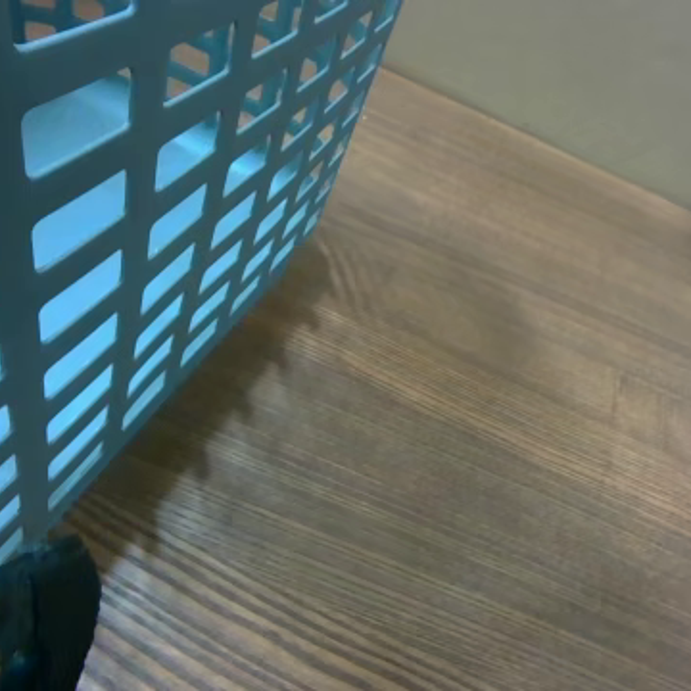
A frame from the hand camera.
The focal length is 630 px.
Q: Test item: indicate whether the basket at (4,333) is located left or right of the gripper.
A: left
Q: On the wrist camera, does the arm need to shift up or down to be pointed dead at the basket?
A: up
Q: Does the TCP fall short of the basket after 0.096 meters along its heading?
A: nope
